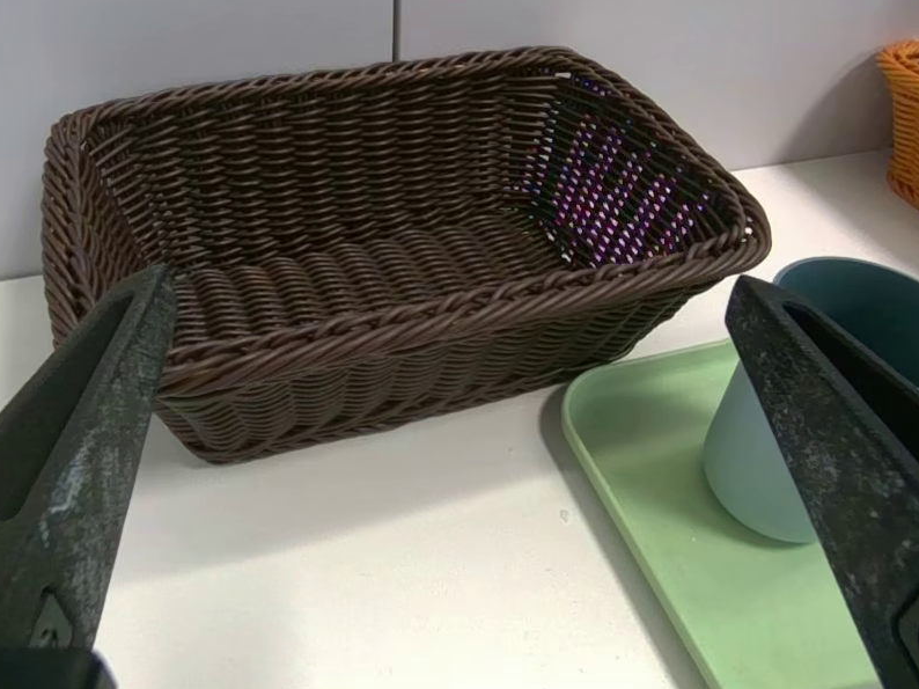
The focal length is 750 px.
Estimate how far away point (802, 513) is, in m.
0.292
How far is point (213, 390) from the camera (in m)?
0.255
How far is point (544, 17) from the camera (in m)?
0.419
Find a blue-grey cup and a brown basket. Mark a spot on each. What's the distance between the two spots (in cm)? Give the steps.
Blue-grey cup: pixel (898, 315), depth: about 28.3 cm
Brown basket: pixel (435, 222), depth: about 46.0 cm
Offset in the image plane: about 17.7 cm
Depth offset = 46.0 - 28.3 = 17.7 cm
Straight-line distance = sqrt(offset in the image plane^2 + depth offset^2) = sqrt(17.7^2 + 17.7^2) = 25.0 cm
